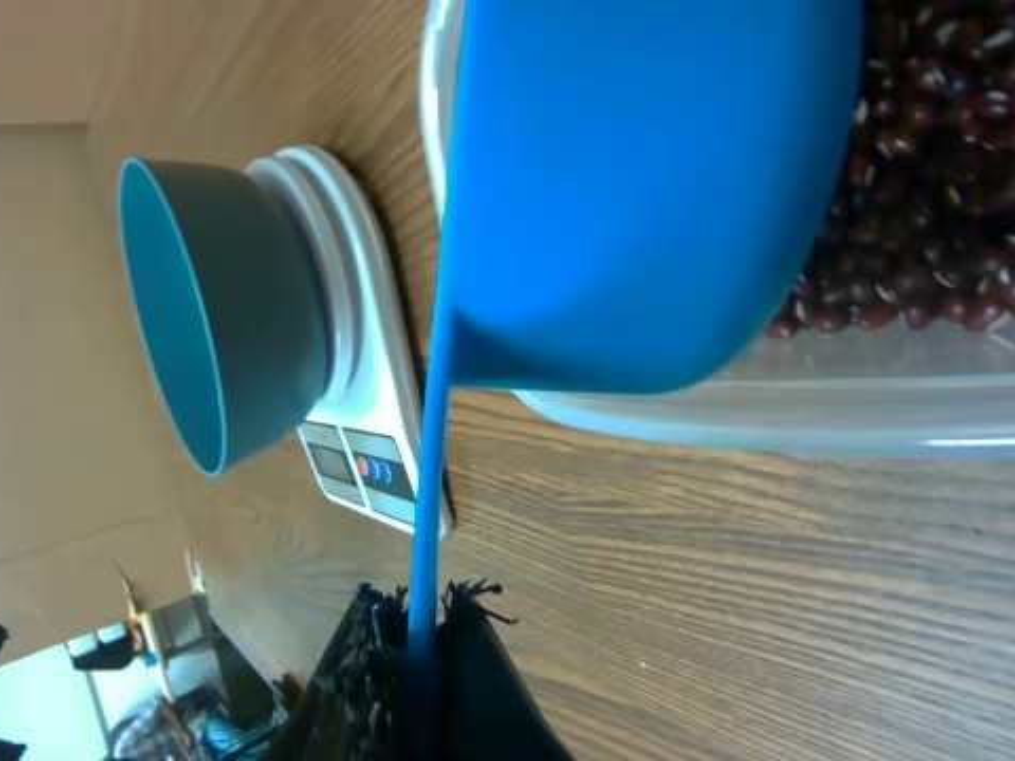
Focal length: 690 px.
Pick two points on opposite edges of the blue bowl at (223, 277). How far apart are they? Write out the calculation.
True size ≈ 13.6 cm
Opposite edges: (191, 166), (269, 445)
Apparent size = √((269 - 191)² + (445 - 166)²) = 290 px
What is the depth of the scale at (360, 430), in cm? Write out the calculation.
True size ≈ 21.5 cm
Opposite edges: (305, 146), (381, 521)
Apparent size = √((381 - 305)² + (521 - 146)²) = 383 px
Distance = focal length · true size / apparent size = 690 · 21.5 / 383 = 38.7 cm
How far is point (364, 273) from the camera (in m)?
0.333
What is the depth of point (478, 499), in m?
0.340
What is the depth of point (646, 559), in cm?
25.4
